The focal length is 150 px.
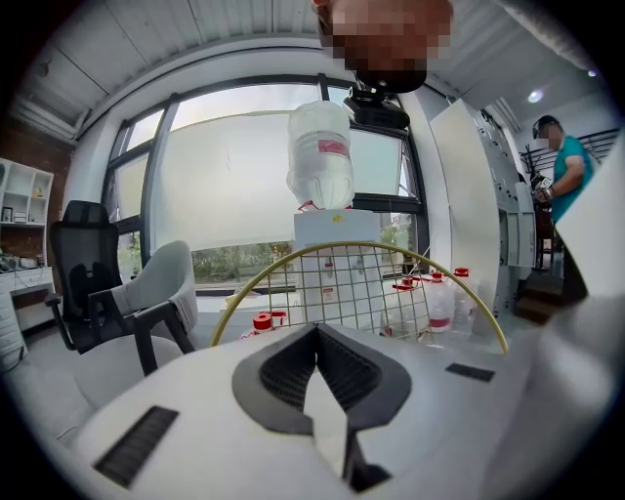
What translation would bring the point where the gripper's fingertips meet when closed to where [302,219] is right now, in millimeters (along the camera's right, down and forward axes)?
(-40, -144, 317)

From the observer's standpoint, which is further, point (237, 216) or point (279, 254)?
point (279, 254)

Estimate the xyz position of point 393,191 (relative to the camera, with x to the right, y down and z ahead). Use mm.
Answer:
(811, -591, 1330)

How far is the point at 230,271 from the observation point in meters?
1.20

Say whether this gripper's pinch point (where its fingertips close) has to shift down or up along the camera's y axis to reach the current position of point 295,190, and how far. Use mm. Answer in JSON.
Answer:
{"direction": "up", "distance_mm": 282}

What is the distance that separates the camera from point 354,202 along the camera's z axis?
3.654ft

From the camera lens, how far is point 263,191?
43.60 inches

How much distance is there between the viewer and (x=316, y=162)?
0.48 meters

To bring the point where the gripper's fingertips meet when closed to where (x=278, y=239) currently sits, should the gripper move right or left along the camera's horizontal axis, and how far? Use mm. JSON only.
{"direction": "left", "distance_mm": 282}

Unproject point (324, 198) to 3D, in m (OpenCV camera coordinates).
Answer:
(0.042, -0.186, 0.516)

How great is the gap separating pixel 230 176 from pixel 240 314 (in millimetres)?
1065

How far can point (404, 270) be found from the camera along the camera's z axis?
105.5cm

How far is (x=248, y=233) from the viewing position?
1120mm

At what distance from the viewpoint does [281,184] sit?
112.2cm

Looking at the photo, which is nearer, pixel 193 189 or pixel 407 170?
pixel 193 189

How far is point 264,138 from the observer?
1.06 metres

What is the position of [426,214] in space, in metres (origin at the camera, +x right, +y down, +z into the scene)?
(1.086, -0.343, 1.190)

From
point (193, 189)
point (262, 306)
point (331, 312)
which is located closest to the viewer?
point (331, 312)

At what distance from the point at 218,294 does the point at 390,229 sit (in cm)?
164.1

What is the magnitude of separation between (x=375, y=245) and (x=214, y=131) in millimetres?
1639

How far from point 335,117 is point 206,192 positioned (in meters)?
1.14

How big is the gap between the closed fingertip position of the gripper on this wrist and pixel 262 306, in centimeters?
79.4

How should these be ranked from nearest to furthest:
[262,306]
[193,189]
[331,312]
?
1. [331,312]
2. [262,306]
3. [193,189]

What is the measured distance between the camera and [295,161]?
517 millimetres

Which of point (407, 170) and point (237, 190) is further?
point (407, 170)

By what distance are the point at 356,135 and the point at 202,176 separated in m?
1.47

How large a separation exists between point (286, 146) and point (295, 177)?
0.84 metres
